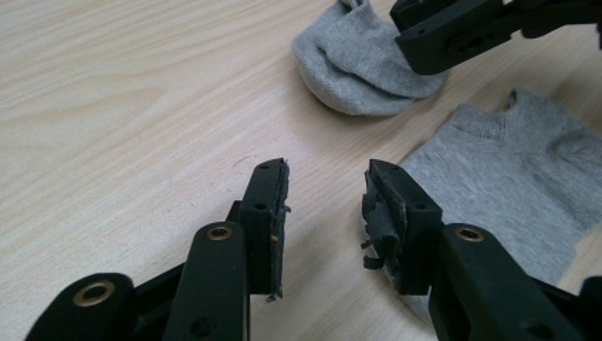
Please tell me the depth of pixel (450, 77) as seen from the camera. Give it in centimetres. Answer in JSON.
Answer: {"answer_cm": 18.8}
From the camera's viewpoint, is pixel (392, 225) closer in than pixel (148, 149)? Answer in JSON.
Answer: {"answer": true}
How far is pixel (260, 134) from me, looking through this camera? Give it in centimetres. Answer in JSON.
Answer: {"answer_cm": 15.2}
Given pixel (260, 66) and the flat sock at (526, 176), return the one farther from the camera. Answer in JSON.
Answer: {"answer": "pixel (260, 66)"}
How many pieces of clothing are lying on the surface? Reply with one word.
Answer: Two
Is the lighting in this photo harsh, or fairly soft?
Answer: The lighting is fairly soft, with no harsh glare on the table.
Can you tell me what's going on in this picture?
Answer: A black robotic gripper with worn jaws is poised over a pale wood-grain surface where grey socks are lying, with another black mechanical part reaching in from the top right.
